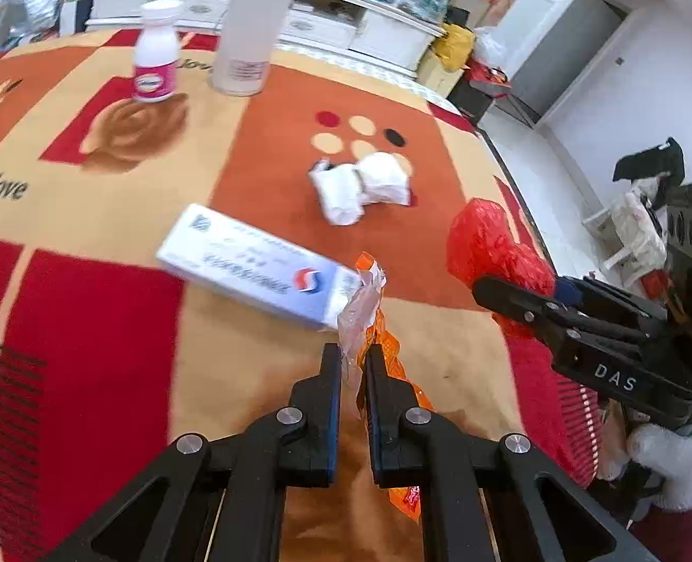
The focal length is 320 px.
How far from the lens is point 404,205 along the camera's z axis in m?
0.297

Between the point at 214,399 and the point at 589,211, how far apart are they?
119.08 inches

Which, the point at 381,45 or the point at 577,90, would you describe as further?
the point at 577,90

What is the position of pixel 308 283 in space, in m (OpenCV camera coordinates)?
(-0.023, 0.001, 0.196)

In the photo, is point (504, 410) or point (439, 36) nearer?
point (504, 410)

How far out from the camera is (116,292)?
0.535 ft

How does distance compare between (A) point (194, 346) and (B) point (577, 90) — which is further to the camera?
(B) point (577, 90)

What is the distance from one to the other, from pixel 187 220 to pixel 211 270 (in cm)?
3.9

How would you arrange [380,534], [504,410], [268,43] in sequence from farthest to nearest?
1. [268,43]
2. [504,410]
3. [380,534]

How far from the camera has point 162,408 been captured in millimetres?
145

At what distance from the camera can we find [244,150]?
10.23 inches

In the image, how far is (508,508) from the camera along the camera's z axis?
5.0cm

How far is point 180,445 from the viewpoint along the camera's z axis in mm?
63

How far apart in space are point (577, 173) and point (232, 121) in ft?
10.465

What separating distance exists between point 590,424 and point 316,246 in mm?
352

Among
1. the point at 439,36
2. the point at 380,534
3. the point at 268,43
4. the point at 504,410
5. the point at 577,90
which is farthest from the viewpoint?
the point at 577,90

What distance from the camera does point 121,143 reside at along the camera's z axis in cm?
21.4

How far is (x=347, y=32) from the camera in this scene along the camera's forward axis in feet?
4.309

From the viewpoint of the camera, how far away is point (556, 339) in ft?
0.368

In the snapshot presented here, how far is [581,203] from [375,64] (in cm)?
202.7

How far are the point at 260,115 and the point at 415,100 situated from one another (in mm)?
278

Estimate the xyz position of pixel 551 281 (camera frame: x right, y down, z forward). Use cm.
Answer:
(12.0, 0.0, 16.3)

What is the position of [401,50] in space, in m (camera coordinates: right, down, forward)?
(0.296, -1.247, 1.410)
